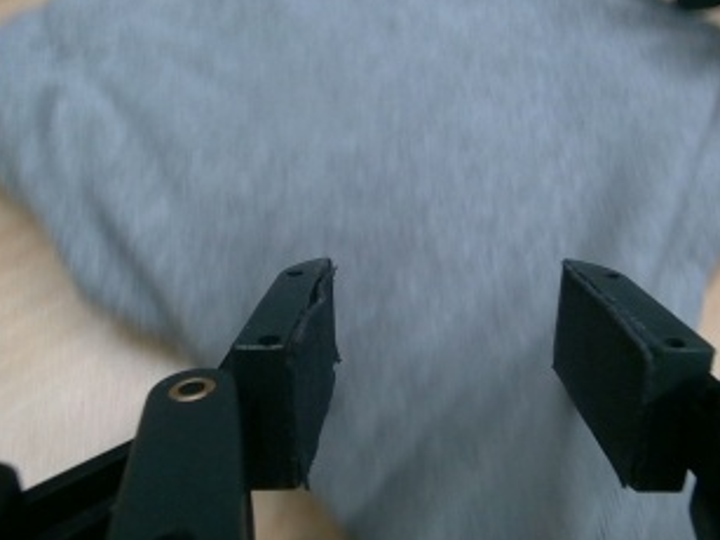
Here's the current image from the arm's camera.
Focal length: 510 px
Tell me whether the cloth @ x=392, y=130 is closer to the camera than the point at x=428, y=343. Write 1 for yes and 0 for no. 0
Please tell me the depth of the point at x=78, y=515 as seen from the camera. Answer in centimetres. 6.4 centimetres
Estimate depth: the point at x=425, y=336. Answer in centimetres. 12.2 centimetres
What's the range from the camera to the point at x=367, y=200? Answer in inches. 6.1 inches
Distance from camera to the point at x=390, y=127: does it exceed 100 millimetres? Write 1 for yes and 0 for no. 1
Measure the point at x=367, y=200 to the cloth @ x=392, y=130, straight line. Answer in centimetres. 3.3 centimetres
